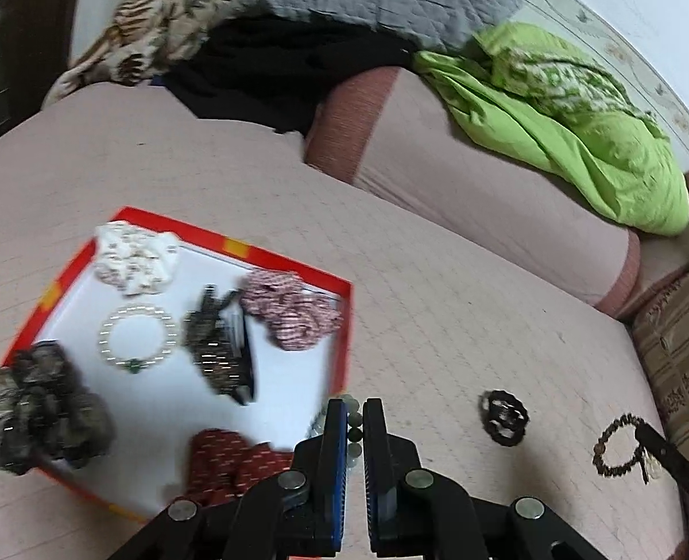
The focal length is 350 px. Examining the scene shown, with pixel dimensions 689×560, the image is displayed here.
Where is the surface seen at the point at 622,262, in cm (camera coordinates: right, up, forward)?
(63.3, 5.9, 62.5)

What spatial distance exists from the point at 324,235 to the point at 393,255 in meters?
0.099

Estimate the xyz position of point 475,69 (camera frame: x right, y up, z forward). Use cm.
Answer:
(24.5, 41.5, 56.4)

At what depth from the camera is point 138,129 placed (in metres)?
0.465

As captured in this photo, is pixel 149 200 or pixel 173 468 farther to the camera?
pixel 149 200

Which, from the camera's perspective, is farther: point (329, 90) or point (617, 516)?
point (329, 90)

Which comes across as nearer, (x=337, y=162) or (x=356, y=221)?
(x=356, y=221)

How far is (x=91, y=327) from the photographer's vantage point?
0.241 m

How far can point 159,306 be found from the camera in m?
0.284

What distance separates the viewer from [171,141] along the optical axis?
47.0cm

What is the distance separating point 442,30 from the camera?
21.57 inches

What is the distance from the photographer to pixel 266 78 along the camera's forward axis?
1.819 feet

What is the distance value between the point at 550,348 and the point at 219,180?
55.3cm

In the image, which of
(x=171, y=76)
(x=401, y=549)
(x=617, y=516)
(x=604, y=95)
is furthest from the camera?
(x=171, y=76)

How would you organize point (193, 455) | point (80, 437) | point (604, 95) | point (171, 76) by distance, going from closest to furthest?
point (80, 437)
point (193, 455)
point (604, 95)
point (171, 76)

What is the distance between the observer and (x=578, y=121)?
1.690 feet

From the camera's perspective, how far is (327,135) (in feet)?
1.929

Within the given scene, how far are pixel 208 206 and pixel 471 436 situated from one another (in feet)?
1.321

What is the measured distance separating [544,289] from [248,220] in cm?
54.6

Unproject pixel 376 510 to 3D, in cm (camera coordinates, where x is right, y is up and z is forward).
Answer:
(0.7, -5.2, 6.8)

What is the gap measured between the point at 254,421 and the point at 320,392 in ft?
0.213

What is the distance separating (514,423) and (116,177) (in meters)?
0.582

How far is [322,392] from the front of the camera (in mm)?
290
